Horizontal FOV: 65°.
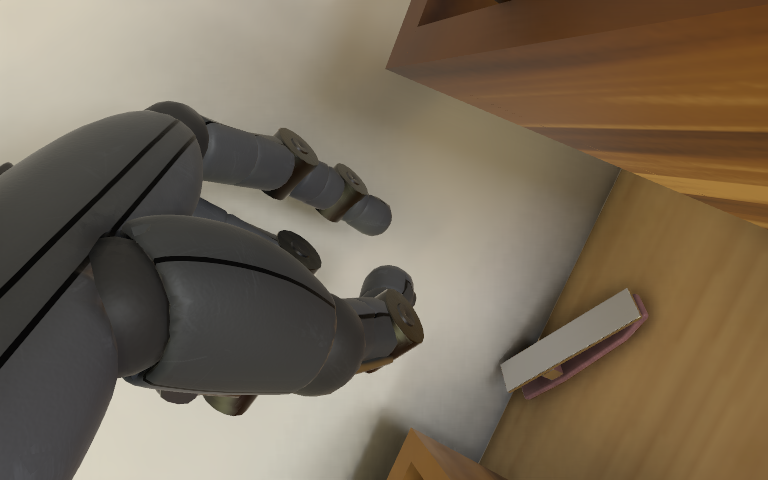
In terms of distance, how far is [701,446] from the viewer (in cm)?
18.7

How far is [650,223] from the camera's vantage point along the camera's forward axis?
9.03 inches

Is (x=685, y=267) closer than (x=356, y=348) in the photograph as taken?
No

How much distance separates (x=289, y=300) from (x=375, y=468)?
0.18 m

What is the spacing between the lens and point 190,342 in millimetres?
79

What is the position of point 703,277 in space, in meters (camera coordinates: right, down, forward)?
(0.107, 0.013, 0.204)

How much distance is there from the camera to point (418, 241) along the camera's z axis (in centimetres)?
22.5

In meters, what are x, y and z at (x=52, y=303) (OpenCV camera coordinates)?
(-0.036, 0.007, 0.066)

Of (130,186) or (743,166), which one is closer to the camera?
(130,186)

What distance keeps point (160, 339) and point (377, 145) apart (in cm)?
14.0

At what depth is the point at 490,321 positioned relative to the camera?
0.815ft

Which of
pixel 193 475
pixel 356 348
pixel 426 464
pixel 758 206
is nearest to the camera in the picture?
pixel 356 348

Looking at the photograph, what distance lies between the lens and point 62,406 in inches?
2.48

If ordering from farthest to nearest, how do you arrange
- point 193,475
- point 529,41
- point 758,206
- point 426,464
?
point 193,475 > point 426,464 > point 758,206 > point 529,41

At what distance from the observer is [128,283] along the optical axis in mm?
76

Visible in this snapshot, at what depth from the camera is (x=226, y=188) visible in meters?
0.19

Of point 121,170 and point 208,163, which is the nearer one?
point 121,170

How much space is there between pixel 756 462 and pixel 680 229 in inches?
3.17

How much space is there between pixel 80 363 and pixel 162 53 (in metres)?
0.13

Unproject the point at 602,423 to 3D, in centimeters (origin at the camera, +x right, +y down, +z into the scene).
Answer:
(7.9, 6.6, 22.0)

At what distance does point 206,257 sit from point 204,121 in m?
0.05

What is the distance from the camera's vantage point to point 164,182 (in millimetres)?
94

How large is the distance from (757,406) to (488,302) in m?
0.10
